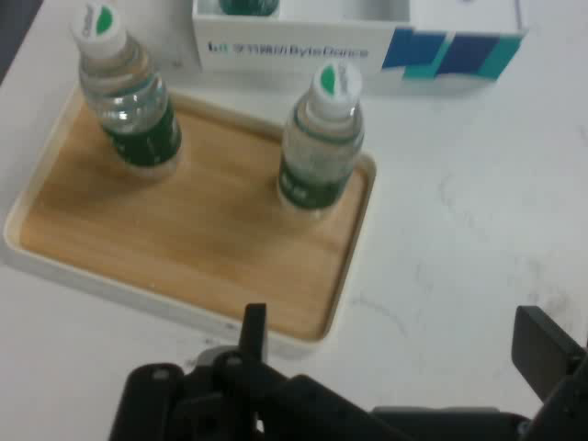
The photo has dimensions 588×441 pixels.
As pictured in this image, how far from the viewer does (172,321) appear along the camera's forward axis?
1.586ft

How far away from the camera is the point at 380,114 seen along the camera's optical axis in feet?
1.826

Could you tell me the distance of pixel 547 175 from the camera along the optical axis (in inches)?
21.46

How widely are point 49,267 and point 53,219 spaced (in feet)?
0.151

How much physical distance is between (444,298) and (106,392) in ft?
0.990

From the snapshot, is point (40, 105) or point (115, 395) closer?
point (115, 395)

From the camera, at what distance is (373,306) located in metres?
0.497

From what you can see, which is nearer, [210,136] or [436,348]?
[436,348]

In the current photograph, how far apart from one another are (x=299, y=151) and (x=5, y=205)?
0.295 meters

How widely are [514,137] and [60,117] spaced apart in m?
0.441

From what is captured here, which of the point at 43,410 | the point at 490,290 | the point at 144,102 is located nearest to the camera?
the point at 144,102

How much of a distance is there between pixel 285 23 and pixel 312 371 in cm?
30.0

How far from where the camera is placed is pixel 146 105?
0.401 m

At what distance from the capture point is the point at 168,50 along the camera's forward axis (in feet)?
1.869

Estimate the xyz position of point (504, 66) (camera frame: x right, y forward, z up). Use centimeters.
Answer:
(20.7, 55.2, 15.1)

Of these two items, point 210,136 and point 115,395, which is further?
point 210,136

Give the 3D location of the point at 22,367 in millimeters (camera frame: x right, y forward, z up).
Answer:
(-226, 466, -123)

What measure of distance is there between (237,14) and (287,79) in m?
0.080

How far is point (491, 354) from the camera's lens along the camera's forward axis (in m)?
0.489

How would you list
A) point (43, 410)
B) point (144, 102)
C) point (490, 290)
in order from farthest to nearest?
1. point (490, 290)
2. point (43, 410)
3. point (144, 102)

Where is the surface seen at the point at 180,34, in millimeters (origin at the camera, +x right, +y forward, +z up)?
(-117, 576, 191)

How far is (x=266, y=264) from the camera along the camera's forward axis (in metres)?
0.504

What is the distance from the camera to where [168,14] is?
58.3cm
